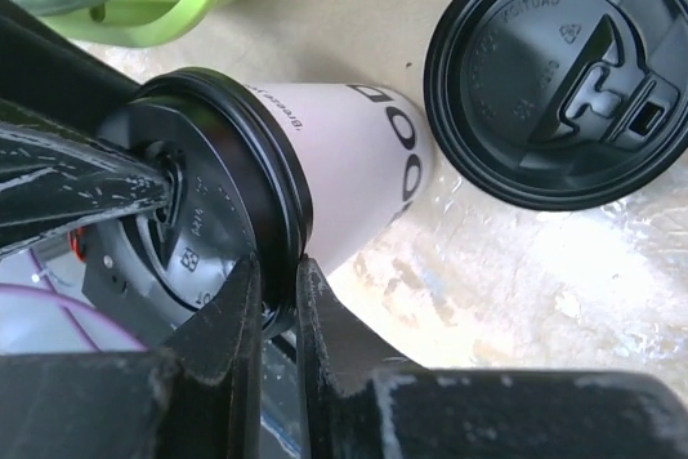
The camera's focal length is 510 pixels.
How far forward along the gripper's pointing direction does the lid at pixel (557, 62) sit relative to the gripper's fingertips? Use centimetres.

7.4 centimetres.

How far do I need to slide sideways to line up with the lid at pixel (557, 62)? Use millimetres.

Right 99 millimetres.

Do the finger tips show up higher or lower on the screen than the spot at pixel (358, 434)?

Higher.

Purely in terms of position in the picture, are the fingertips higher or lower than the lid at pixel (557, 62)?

Lower.

